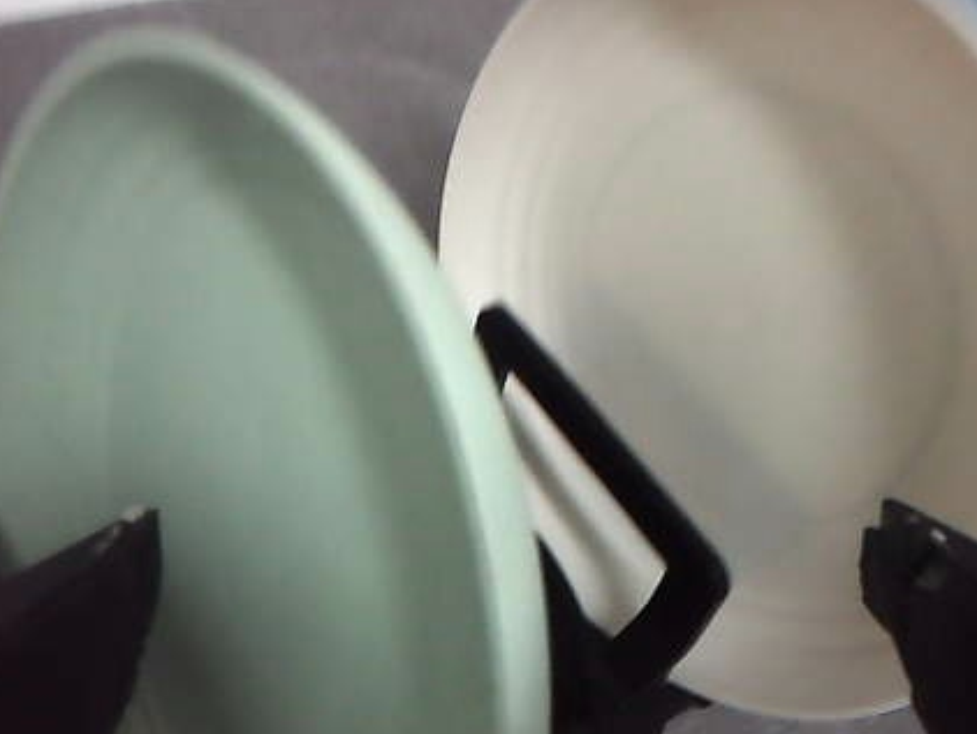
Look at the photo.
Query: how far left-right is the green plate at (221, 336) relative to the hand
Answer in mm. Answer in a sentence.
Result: Relative to the jaws, the side-to-side position of the green plate at (221, 336) is 65 mm to the left.
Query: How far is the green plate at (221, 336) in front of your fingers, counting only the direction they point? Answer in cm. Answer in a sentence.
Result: For the fingertips to be even with the green plate at (221, 336), the arm must advance 10 cm.
